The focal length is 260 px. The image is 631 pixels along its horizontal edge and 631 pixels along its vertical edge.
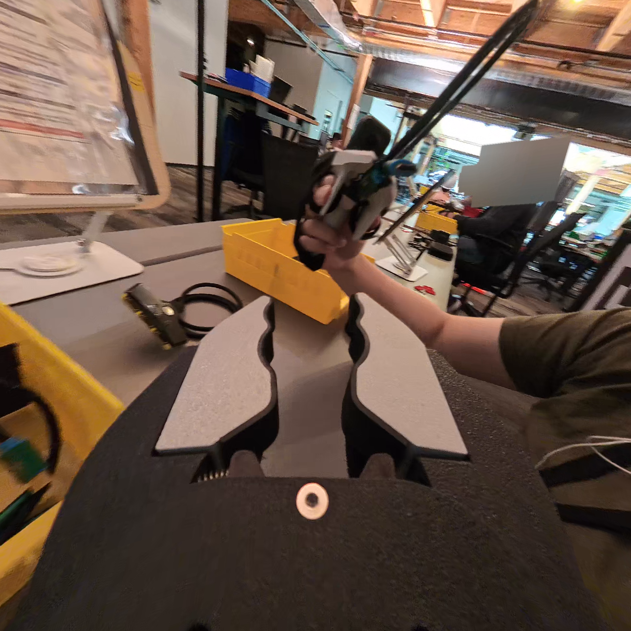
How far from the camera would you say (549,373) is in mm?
342

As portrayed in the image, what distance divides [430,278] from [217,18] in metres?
6.124

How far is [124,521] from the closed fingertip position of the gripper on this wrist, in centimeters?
11.1

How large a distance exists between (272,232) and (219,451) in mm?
680

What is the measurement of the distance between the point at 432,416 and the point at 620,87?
6630 mm

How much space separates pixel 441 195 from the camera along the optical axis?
331.5 cm

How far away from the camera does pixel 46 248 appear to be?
1.568 ft

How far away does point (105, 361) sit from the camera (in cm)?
32.5

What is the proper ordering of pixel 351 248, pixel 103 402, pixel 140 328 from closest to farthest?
pixel 103 402, pixel 351 248, pixel 140 328

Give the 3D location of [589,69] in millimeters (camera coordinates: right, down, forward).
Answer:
(4229, -3793, 4082)

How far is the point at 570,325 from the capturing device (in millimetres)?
332

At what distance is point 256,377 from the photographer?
0.080 m

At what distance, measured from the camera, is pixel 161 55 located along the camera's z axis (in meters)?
3.944

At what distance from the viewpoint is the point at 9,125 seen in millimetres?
307

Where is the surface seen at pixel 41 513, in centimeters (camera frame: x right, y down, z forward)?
(-19.8, 14.3, 19.1)

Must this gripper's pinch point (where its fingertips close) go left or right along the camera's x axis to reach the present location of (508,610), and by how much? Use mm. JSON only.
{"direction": "right", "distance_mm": 29}

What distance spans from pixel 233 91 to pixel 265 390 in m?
2.711

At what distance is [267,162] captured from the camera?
144.3 cm

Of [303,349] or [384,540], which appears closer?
[384,540]

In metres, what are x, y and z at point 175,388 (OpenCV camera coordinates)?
(-0.040, 0.021, 0.076)

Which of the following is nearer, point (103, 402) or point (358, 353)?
point (358, 353)

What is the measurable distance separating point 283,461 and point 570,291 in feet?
17.804

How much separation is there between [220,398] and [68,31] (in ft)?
1.800

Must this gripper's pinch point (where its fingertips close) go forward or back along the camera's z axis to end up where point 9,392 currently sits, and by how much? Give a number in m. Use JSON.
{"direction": "forward", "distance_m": 0.092}

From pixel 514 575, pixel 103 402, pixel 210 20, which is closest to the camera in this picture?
pixel 514 575

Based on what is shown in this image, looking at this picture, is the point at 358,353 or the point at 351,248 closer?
the point at 358,353

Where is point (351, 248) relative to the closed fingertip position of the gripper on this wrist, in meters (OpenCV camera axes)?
(0.048, -0.078, 0.196)
